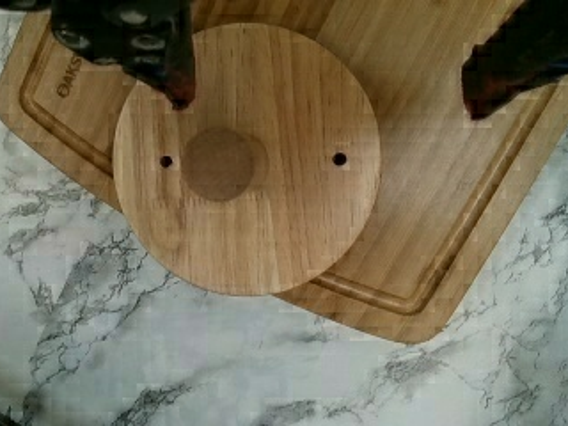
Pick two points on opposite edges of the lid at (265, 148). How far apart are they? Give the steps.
Real span ≈ 14.2 cm
Endpoints: (148, 251), (351, 73)
Span in the image = √((351 − 148)² + (251 − 73)²) = 270 px
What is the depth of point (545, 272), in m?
0.309
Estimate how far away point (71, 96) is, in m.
0.326
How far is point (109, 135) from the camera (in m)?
0.324
